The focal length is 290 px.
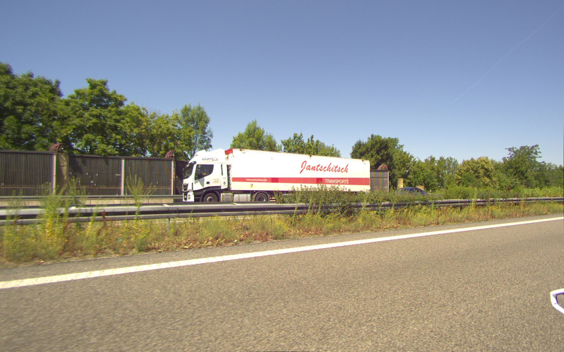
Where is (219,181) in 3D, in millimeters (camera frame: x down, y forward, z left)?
(239, 19896, 4425)

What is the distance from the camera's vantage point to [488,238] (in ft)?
26.1

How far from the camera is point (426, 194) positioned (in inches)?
501

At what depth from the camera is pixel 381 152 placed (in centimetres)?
4434

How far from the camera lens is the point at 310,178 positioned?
936 inches

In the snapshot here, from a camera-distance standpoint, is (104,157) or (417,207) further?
(104,157)

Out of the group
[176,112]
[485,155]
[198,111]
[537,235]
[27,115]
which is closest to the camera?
[537,235]

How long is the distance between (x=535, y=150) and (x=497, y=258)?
92.1m

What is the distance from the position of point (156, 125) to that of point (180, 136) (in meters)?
2.72

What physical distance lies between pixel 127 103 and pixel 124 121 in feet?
13.6

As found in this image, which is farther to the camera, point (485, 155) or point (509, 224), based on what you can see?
point (485, 155)

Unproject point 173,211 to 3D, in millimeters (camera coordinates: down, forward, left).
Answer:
(820, 7306, 2793)

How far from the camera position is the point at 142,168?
24.9 meters

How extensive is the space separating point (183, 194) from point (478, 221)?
2127cm

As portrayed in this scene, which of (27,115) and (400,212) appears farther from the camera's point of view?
(27,115)

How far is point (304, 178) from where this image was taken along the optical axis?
923 inches

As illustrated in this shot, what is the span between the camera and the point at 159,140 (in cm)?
2890

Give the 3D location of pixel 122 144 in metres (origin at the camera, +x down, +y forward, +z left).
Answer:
(-3.01, 27.09, 15.19)

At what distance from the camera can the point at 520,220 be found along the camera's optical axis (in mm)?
11850

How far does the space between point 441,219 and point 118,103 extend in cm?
3013

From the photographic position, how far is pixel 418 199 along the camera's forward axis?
1221cm

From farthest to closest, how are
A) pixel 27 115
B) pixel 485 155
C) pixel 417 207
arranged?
pixel 485 155 > pixel 27 115 > pixel 417 207

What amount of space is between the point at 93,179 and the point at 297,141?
2315 cm
